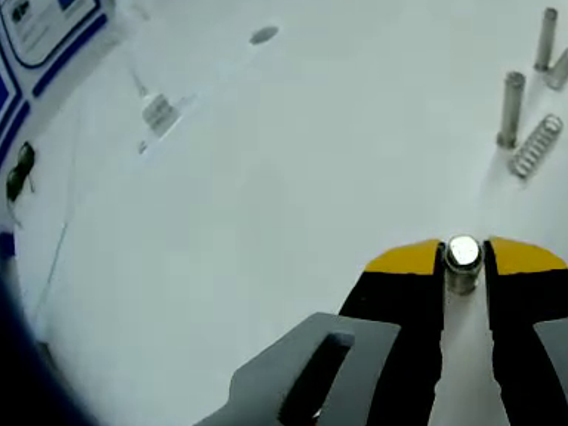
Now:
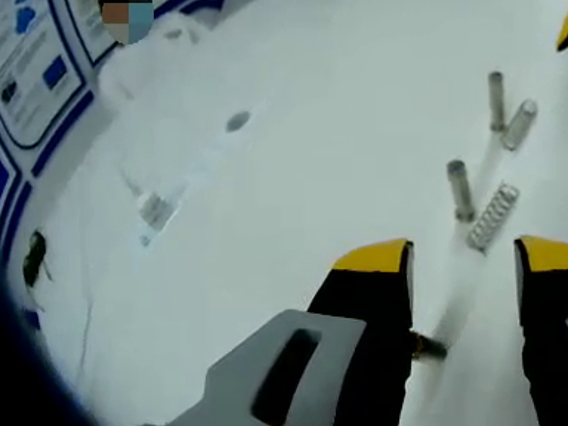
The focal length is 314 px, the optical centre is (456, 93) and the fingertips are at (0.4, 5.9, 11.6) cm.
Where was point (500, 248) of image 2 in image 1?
[540, 178]
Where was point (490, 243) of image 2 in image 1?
[530, 173]
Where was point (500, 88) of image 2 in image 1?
[552, 26]
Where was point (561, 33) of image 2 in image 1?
out of view
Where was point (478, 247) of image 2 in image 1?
[519, 174]
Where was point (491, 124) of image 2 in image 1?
[535, 64]
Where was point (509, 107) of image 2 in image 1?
[552, 52]
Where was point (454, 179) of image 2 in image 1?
[509, 93]
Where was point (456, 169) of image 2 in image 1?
[514, 81]
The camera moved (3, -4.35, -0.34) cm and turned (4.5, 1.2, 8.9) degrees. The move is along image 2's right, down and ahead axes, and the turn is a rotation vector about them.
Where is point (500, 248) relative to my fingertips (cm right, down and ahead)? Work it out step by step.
Match in image 1: (540, 178)
Lens distortion: too large to triangulate
Estimated depth ≈ 19.4 cm
Right of the camera ≈ 2.9 cm
Down from the camera ≈ 10.5 cm
From the fingertips = (right, down, depth) − fingertips = (2.9, 10.5, 19.4) − (0.4, 5.9, 11.6) = (2.5, 4.6, 7.8) cm
Between the fingers? no
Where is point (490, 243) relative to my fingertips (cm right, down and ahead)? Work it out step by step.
Match in image 1: (530, 173)
Lens distortion: too large to triangulate
Estimated depth ≈ 19.8 cm
Right of the camera ≈ 2.3 cm
Down from the camera ≈ 10.3 cm
From the fingertips = (right, down, depth) − fingertips = (2.3, 10.3, 19.8) − (0.4, 5.9, 11.6) = (1.9, 4.4, 8.2) cm
Between the fingers? no
